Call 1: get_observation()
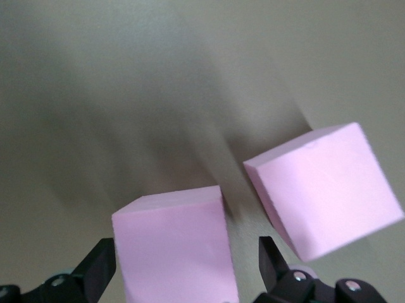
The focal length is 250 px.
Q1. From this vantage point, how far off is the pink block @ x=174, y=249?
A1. 14 cm.

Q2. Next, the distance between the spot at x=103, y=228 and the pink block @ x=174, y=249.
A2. 9 cm.

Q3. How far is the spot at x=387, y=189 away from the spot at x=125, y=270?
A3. 15 cm.

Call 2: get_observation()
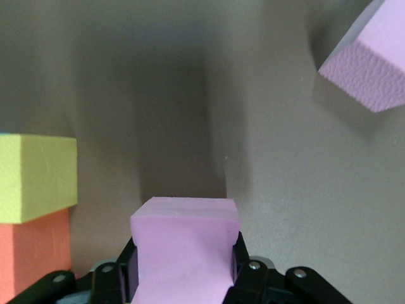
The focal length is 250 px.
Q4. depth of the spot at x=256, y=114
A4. 21 cm.

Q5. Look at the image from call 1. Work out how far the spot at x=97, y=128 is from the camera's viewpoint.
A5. 20 cm.

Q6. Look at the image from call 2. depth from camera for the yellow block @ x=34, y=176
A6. 17 cm.

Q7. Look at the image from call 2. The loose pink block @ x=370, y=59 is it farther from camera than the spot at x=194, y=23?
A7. No.

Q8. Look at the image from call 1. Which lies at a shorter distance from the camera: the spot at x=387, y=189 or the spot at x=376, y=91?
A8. The spot at x=387, y=189.

